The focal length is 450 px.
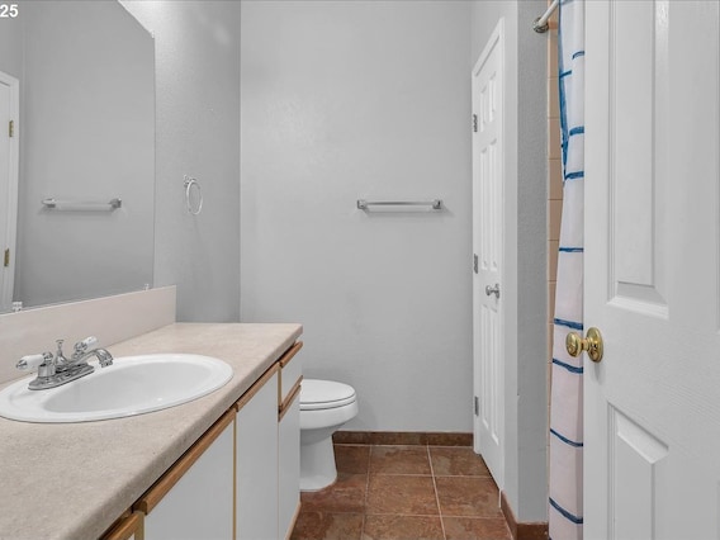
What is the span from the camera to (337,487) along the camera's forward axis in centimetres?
212

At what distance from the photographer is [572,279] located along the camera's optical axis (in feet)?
3.64

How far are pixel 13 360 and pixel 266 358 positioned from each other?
58 centimetres

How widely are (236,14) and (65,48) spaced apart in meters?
1.60

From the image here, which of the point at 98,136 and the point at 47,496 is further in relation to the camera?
the point at 98,136

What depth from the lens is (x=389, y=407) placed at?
259 cm

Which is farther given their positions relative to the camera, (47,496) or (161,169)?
(161,169)

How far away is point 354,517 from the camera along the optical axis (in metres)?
1.87

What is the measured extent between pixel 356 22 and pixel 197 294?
1.79m

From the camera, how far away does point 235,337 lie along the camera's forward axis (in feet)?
4.86

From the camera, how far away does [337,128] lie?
8.54 ft

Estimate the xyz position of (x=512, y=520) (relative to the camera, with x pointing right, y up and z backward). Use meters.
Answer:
(0.60, -0.97, -1.73)

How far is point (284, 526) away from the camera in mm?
1492

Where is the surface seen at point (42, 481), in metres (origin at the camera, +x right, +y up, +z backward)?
(-0.41, -0.27, -0.57)

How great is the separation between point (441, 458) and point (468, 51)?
228 centimetres

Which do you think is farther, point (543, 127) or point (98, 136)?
point (543, 127)

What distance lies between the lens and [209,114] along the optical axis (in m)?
2.20

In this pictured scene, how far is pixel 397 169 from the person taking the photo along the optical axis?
2.57m

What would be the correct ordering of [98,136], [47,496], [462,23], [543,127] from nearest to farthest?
[47,496] < [98,136] < [543,127] < [462,23]

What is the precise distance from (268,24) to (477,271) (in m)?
1.88

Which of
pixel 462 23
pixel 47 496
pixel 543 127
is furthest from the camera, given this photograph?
pixel 462 23

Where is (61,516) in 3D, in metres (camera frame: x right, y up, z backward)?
(-0.33, -0.27, -0.50)

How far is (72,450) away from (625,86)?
106 cm
